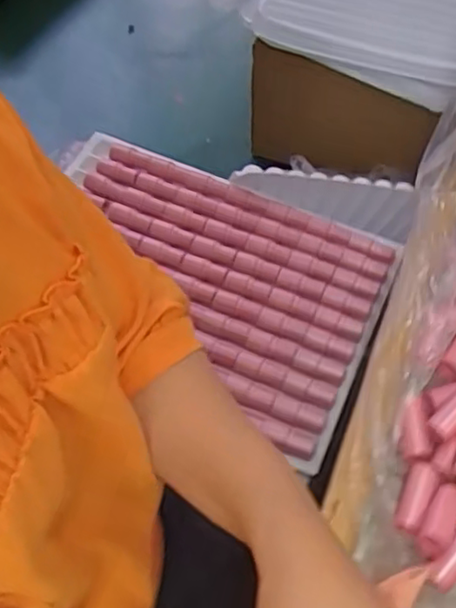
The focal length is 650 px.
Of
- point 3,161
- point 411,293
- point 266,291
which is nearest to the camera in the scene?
point 3,161

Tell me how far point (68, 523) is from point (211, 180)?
56.6cm

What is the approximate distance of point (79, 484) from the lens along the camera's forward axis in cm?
36.2

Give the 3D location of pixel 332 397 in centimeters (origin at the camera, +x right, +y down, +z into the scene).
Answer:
(11.4, 10.1, 70.2)

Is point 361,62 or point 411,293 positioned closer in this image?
point 411,293

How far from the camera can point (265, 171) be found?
0.829 m

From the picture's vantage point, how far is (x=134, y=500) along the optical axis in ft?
1.399

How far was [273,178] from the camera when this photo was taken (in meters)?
0.840

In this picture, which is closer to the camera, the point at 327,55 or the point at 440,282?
the point at 440,282

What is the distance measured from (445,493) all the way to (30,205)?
0.349m

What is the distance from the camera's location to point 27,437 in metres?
0.287

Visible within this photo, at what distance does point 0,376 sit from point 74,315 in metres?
0.040

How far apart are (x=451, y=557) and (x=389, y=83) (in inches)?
37.04

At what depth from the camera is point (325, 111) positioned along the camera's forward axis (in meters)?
1.326

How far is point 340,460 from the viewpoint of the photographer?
0.466 m

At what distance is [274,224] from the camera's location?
811 mm

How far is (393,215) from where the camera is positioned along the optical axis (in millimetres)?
835

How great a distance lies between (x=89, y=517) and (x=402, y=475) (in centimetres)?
23.3

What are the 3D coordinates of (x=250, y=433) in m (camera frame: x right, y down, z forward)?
(0.013, 0.073, 0.375)

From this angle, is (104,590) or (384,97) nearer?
(104,590)

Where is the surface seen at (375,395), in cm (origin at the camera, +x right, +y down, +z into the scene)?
(10.8, 6.7, 47.4)

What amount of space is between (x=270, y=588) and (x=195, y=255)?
501 mm

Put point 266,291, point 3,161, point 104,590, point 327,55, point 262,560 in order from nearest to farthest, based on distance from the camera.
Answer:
point 3,161 → point 262,560 → point 104,590 → point 266,291 → point 327,55
